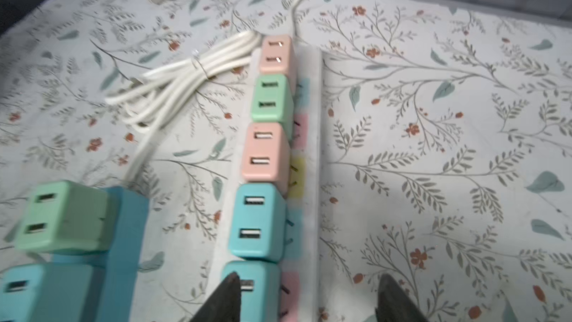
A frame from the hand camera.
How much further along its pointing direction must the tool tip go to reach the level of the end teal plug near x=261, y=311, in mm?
13 mm
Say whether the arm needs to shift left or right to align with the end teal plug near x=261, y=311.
Left
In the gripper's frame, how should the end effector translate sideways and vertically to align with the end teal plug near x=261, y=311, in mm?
23 mm left / 36 mm down
